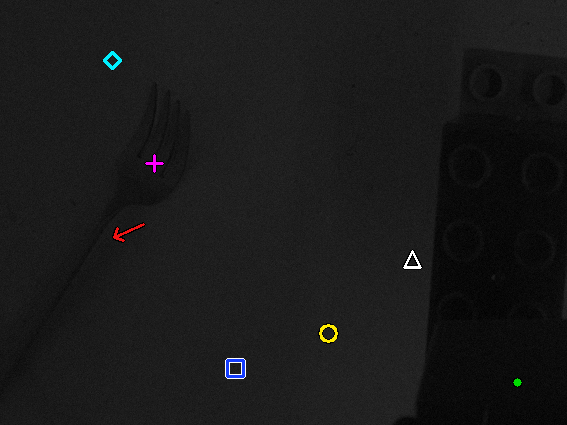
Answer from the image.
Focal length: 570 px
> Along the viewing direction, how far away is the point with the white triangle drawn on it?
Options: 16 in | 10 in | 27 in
10 in
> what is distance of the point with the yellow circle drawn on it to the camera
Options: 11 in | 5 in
11 in
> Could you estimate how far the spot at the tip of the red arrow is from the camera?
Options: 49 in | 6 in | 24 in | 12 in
12 in
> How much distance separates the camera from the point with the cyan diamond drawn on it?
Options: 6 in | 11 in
11 in
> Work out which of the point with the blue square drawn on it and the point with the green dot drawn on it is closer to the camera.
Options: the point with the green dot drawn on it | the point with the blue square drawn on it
the point with the green dot drawn on it
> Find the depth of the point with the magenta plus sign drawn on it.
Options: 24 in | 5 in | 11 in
11 in
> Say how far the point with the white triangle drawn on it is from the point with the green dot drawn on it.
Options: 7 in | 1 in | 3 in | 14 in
7 in
